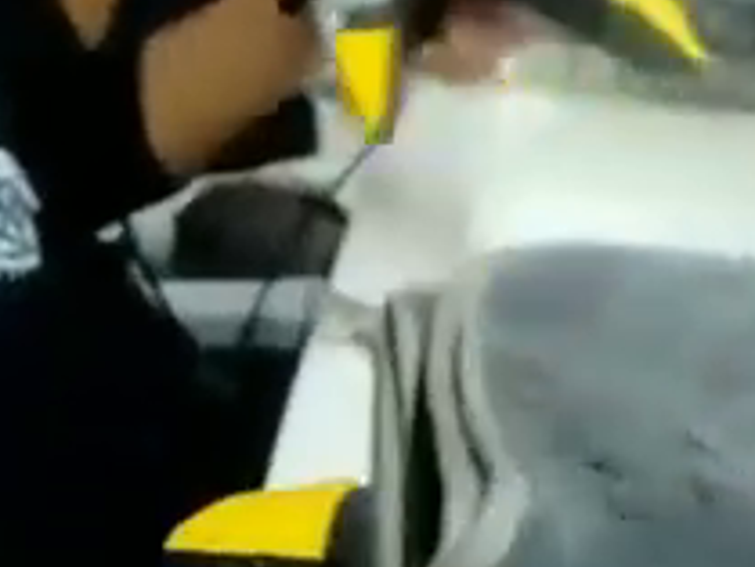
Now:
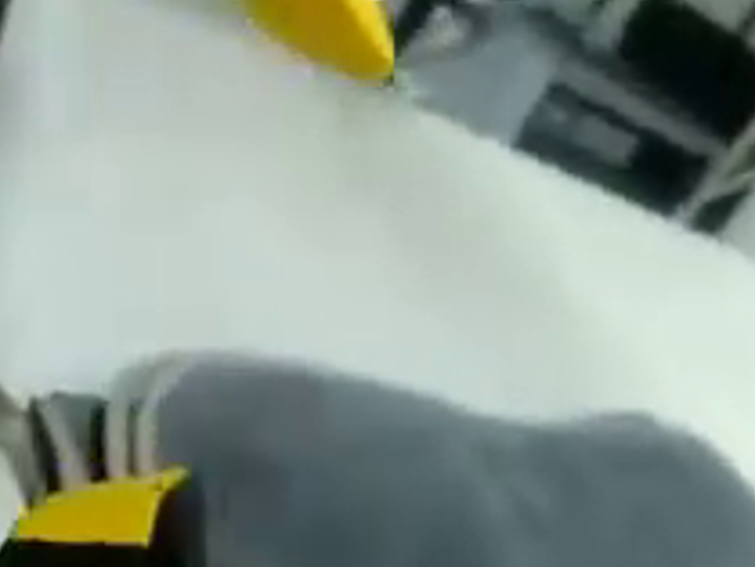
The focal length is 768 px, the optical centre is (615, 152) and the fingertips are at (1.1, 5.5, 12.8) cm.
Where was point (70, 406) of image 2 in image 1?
[417, 305]
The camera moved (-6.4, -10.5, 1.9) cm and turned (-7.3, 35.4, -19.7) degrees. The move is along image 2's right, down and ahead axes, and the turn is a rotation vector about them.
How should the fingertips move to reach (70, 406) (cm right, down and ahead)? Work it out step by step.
Same point in image 1: (417, 305)
Lens distortion: too large to triangulate
Depth ~ 17.0 cm
Right of the camera ~ -15.6 cm
Down from the camera ~ 7.3 cm
Offset = (right, down, depth) - fingertips = (-15.6, 7.3, 17.0) - (1.1, 5.5, 12.8) = (-16.7, 1.8, 4.2) cm
Would closing now pinch that exact spot? no
